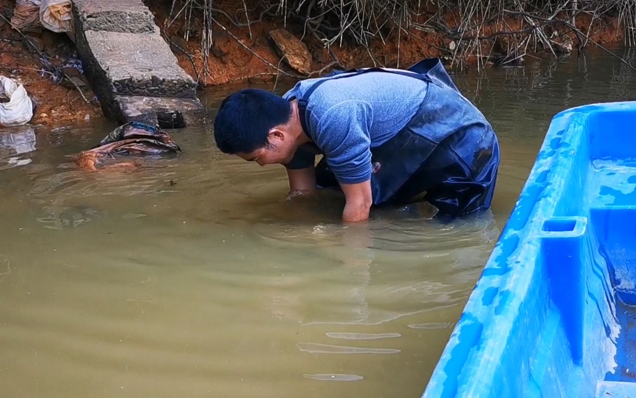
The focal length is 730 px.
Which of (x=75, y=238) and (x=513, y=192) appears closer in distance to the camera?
(x=75, y=238)

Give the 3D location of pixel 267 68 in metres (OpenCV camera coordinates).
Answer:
(-0.51, -1.32, 7.35)

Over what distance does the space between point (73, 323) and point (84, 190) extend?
5.13ft

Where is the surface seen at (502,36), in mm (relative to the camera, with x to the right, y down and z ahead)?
(2139, -1879, 8490)

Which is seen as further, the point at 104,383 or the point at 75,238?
the point at 75,238

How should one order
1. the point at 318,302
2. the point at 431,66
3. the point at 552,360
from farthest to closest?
the point at 431,66 → the point at 318,302 → the point at 552,360

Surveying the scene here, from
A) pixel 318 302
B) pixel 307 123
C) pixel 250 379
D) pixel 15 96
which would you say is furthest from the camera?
pixel 15 96

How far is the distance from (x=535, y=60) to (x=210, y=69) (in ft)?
12.3

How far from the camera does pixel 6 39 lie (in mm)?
6300

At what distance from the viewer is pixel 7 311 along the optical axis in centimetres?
236

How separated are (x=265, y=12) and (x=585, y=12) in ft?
13.3

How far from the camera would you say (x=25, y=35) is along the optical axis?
20.7ft

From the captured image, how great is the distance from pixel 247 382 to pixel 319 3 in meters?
5.72

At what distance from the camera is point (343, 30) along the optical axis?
23.2 feet

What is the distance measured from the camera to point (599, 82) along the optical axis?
663cm

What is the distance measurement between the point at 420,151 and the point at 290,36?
4.84 metres

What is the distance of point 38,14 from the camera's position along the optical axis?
6.23 metres

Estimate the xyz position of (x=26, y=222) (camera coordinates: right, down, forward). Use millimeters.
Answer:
(-1289, 104, 3225)

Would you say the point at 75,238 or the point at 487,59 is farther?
the point at 487,59

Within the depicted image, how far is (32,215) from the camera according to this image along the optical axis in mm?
3321

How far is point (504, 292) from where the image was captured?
4.63 ft

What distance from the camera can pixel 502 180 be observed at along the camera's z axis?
3796 mm

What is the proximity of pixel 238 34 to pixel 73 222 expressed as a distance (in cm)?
471
